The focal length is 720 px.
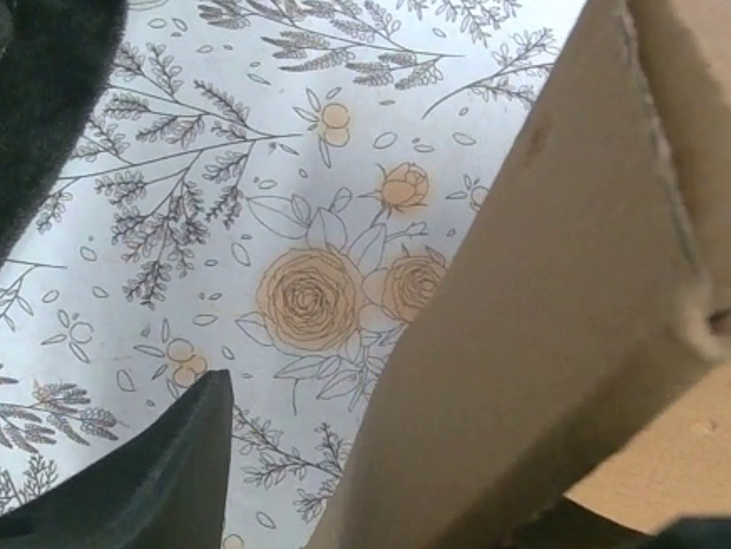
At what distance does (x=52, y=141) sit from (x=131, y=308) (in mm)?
69

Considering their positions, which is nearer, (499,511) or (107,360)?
(499,511)

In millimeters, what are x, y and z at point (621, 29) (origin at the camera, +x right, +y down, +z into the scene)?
(29, -28, 84)

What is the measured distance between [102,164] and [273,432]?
120mm

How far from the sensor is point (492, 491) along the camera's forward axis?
7.4 centimetres

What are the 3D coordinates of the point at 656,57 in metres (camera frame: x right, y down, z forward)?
(0.030, -0.023, 0.078)

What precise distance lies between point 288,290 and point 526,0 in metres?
0.152

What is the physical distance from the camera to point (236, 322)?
10.39 inches

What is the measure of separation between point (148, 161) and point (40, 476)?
0.400ft

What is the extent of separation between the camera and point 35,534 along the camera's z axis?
6.9 centimetres

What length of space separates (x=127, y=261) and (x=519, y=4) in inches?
7.30

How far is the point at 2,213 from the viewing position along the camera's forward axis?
256mm

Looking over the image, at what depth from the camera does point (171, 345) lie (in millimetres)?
260

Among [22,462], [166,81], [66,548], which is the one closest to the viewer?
[66,548]

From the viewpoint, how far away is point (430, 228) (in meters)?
0.278

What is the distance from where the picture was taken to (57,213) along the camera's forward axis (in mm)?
264

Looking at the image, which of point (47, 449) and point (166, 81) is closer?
point (47, 449)

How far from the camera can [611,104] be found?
80 millimetres

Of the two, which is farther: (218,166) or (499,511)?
(218,166)

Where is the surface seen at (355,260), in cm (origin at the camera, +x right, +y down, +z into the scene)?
(-0.4, -0.5, 27.2)

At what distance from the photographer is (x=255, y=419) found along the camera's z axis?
0.848 ft

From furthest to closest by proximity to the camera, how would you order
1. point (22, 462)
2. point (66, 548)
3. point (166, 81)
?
1. point (166, 81)
2. point (22, 462)
3. point (66, 548)

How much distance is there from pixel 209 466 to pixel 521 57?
0.228m
